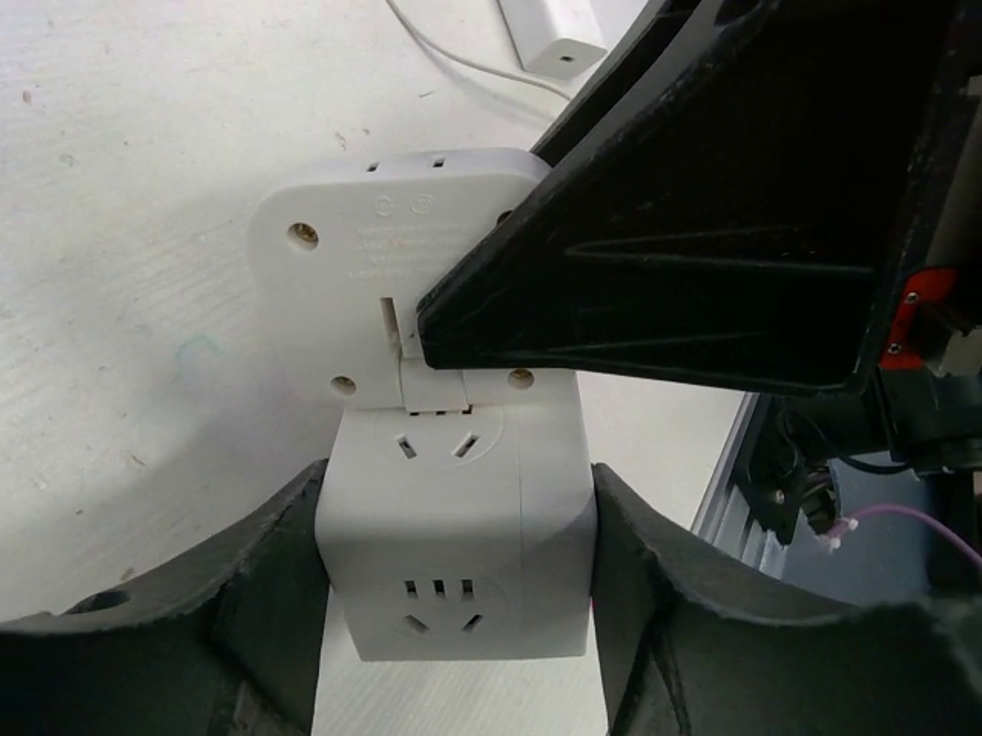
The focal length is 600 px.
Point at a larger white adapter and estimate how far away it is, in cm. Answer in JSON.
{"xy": [458, 514], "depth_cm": 11.7}
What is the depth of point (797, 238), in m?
0.09
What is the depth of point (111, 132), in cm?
17.7
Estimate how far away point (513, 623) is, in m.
0.13
